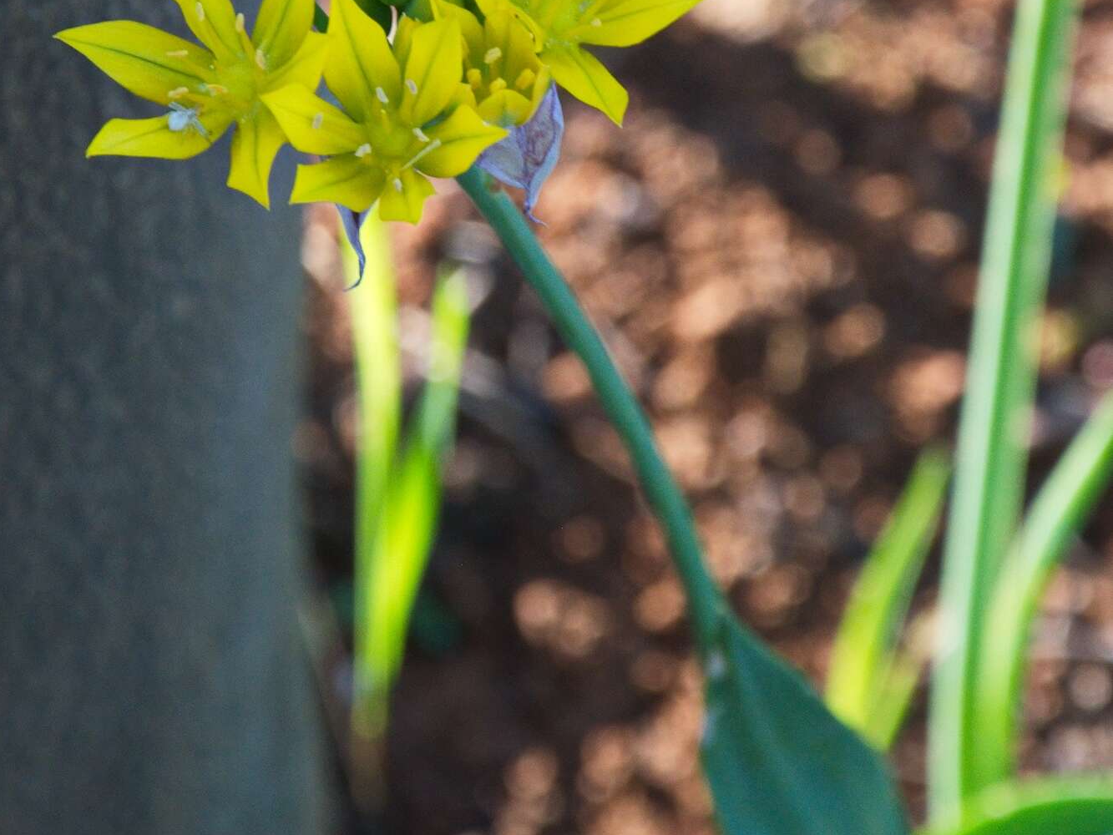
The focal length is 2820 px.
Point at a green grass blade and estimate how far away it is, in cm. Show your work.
Pixel: (400, 495)
Edges: (366, 736), (444, 275)
Size in the image = sqrt((444 - 366)^2 + (736 - 275)^2) = 468 px
Physical size ≈ 6.1 cm
Depth = focal length * physical size / size in the image = 2820 * 6.1 / 468 = 36.8 cm
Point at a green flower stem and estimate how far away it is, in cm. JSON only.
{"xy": [680, 550], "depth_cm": 26.8}
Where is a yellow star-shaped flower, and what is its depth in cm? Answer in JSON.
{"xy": [211, 59], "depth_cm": 24.4}
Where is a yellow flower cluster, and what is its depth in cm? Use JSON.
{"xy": [410, 7], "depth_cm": 23.7}
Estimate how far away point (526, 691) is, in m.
0.418
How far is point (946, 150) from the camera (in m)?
0.463
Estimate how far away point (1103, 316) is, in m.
0.442
